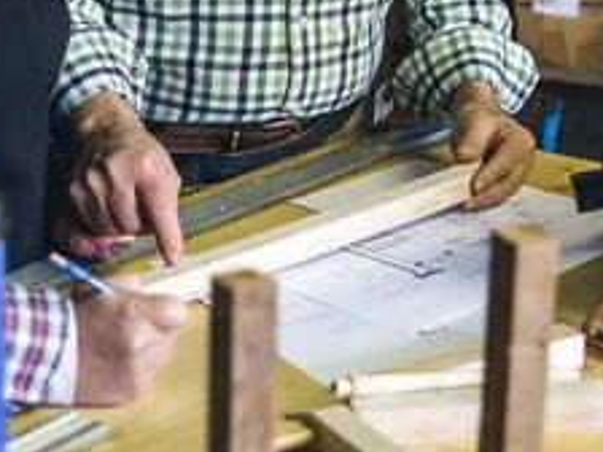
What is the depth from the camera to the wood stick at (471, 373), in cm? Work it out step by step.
Opposite edges: (329, 384), (584, 357)
True size across the line of sight ≈ 23.4 cm
Size in the image = √((584 − 329)² + (384 − 357)²) = 256 px
Focal length ≈ 1340 px
Depth = focal length × true size ÷ size in the image = 1340 × 23.4 ÷ 256 = 122.5 cm
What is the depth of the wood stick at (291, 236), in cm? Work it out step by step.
Opposite edges: (145, 293), (472, 180)
True size across the line of sight ≈ 40.5 cm
Size in the image = √((472 − 145)² + (293 − 180)²) = 346 px
Depth = focal length × true size ÷ size in the image = 1340 × 40.5 ÷ 346 = 156.8 cm
